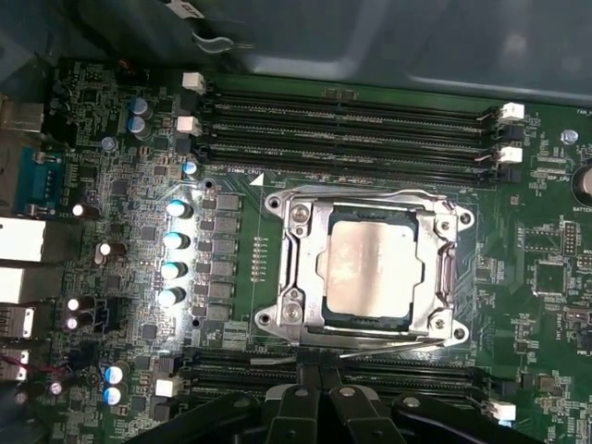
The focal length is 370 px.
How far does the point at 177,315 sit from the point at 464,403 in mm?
144

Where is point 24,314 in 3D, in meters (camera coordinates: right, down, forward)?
(-0.119, 0.039, 0.158)

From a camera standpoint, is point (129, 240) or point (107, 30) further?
point (129, 240)

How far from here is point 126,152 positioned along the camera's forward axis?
0.180m

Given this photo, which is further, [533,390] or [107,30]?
[533,390]

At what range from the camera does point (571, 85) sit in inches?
6.88

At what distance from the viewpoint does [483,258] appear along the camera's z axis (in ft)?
0.601

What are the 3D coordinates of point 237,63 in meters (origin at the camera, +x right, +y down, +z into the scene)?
(-0.029, -0.081, 0.182)

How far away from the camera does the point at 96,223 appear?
0.582ft

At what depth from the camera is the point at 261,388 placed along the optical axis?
6.70 inches

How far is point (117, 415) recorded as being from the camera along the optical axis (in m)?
0.172

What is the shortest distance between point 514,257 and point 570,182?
0.050 metres

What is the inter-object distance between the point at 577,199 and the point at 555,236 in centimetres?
2.3

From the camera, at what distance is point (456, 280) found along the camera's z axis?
0.597ft

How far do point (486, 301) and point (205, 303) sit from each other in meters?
0.139

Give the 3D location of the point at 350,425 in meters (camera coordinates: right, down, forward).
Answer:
(0.014, 0.052, 0.095)

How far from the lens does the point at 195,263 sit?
0.583 feet

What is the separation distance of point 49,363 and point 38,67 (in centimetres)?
14.2

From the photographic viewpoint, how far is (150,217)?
179mm

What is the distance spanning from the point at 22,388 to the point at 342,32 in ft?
0.687
